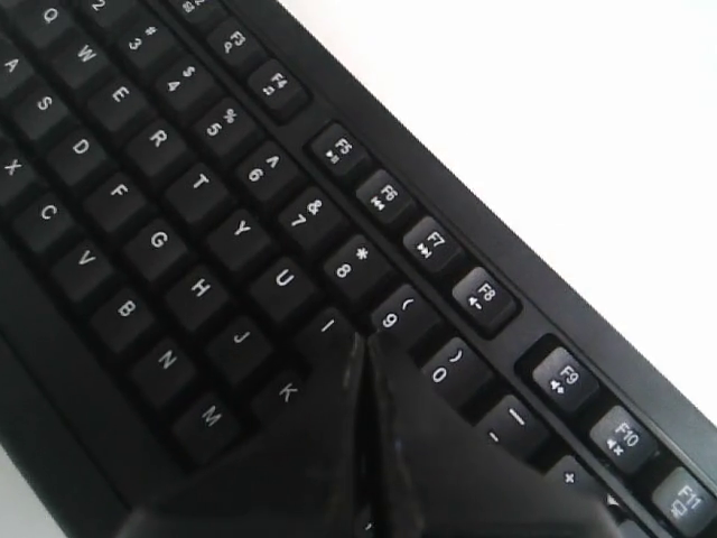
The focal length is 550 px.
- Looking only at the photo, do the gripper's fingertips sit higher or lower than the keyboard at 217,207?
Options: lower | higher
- lower
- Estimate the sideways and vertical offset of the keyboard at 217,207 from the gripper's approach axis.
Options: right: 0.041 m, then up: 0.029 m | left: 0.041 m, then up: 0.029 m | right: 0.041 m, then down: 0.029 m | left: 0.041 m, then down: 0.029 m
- left: 0.041 m, then up: 0.029 m
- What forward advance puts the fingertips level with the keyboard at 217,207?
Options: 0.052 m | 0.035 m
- 0.052 m
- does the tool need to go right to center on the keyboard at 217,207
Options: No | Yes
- No
